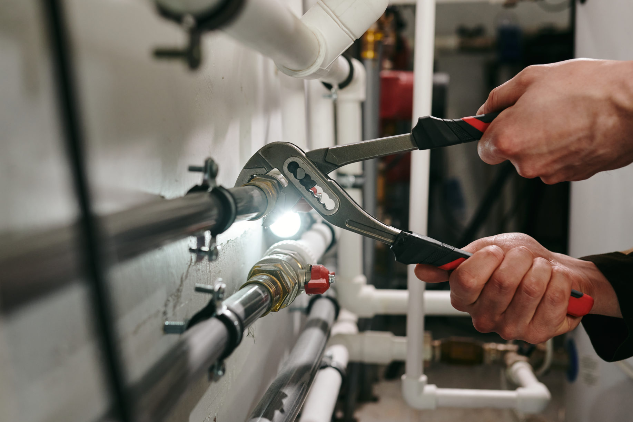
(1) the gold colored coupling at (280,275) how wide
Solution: Roughly 4.8 centimeters.
